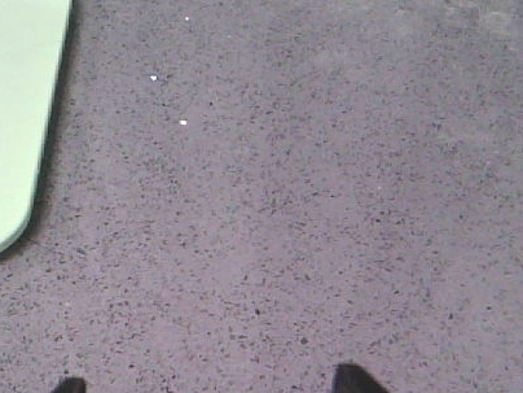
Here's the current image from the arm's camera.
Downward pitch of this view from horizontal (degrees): 48
